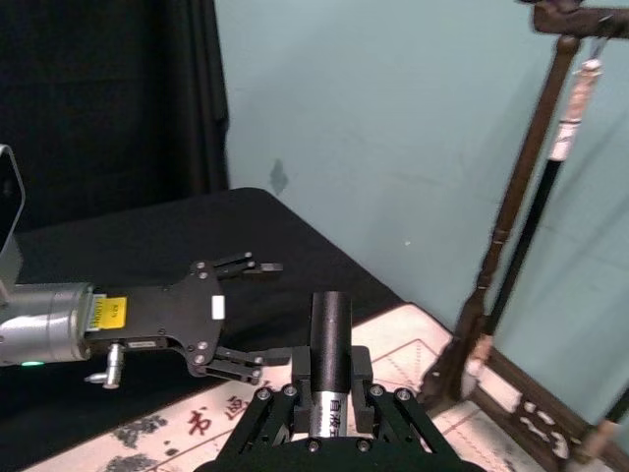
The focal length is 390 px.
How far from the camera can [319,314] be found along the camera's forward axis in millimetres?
169

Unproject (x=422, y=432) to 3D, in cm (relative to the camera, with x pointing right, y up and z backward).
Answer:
(3.7, -6.6, -12.8)

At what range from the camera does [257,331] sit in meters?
0.453

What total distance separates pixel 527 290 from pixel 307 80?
420mm

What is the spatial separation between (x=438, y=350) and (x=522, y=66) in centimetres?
29.8

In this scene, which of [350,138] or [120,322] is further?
[350,138]

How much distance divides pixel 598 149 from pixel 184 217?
1.929 feet

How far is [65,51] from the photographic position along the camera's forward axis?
26.13 inches

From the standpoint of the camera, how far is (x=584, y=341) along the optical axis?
0.345 m

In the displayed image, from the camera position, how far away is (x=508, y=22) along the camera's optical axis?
0.332 metres

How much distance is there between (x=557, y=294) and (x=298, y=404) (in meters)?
0.312

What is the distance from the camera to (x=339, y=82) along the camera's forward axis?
529mm

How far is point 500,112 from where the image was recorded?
35.8cm

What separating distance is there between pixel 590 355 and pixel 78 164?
0.843 metres

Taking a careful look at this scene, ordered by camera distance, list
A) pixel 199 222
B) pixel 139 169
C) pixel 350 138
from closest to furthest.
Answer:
pixel 350 138
pixel 199 222
pixel 139 169

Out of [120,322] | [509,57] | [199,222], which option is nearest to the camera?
[120,322]

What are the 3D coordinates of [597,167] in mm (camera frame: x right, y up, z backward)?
(226, 54, -304)

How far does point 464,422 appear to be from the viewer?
0.365 m

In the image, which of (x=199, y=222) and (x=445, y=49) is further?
(x=199, y=222)

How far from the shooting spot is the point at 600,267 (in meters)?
0.319

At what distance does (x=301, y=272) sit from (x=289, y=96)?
29.5cm

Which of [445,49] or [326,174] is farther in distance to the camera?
[326,174]

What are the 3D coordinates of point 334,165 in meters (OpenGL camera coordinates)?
(0.034, 0.107, -0.588)
